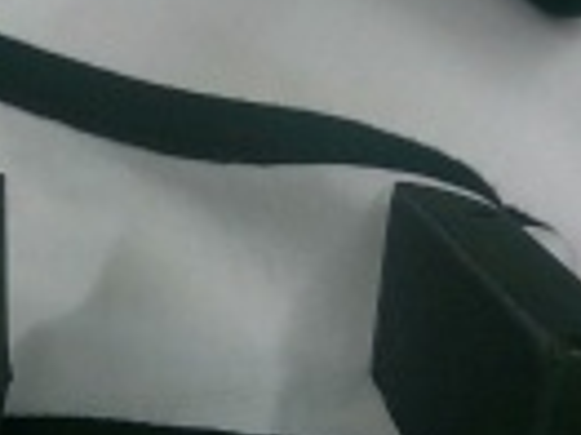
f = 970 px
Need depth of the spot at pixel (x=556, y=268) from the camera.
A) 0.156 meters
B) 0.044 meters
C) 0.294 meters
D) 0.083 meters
D) 0.083 meters
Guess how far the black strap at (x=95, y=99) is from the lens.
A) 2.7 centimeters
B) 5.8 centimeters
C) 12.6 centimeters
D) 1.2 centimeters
C) 12.6 centimeters
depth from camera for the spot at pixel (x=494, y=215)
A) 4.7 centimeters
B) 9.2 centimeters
B) 9.2 centimeters
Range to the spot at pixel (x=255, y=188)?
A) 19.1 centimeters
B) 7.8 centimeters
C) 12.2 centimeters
C) 12.2 centimeters
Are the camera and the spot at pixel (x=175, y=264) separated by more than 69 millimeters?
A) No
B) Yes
B) Yes
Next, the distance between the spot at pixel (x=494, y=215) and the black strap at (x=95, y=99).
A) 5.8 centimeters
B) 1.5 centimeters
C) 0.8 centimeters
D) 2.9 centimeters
A) 5.8 centimeters
